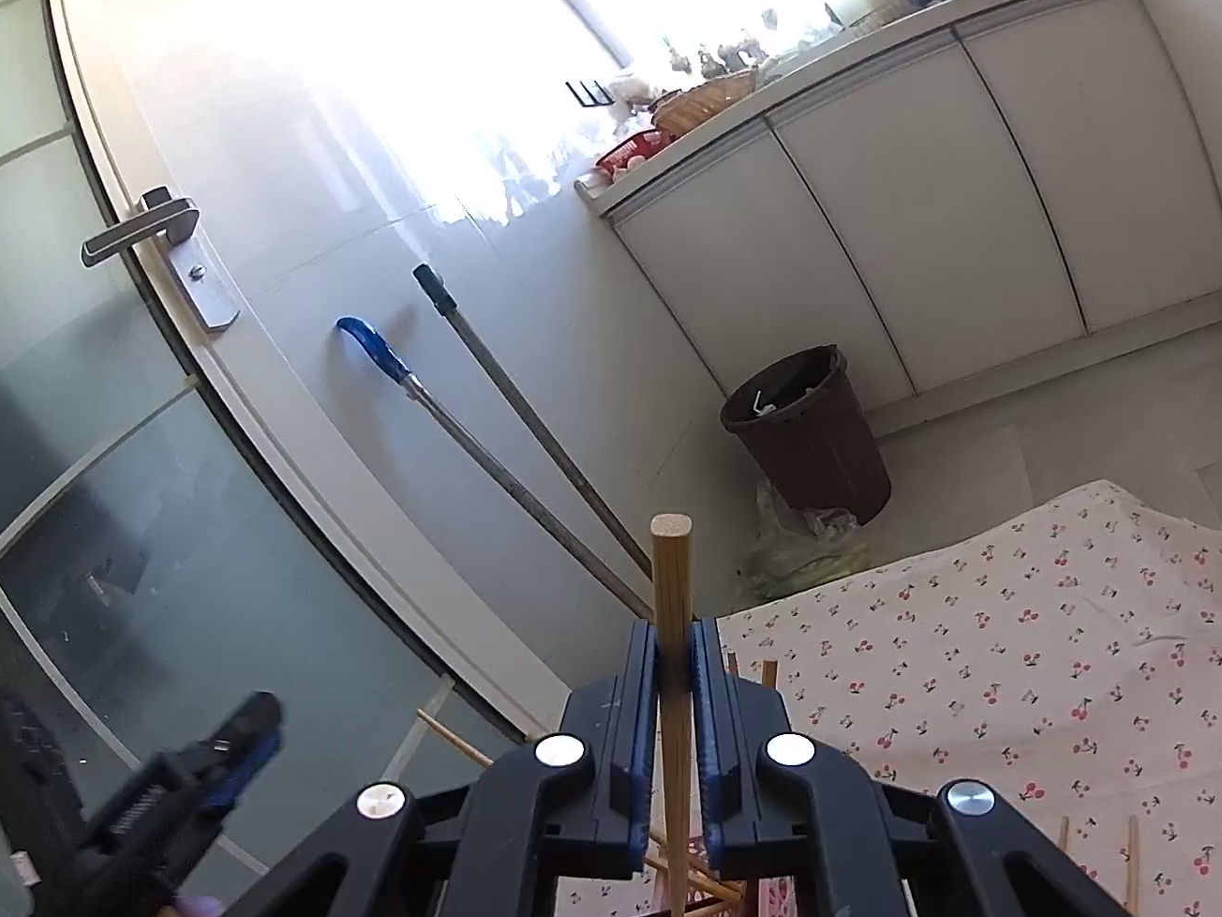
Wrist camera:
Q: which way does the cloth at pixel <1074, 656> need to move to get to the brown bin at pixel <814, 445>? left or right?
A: left
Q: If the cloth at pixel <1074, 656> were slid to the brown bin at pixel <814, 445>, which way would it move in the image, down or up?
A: up
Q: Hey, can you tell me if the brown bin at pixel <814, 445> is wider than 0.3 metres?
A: no
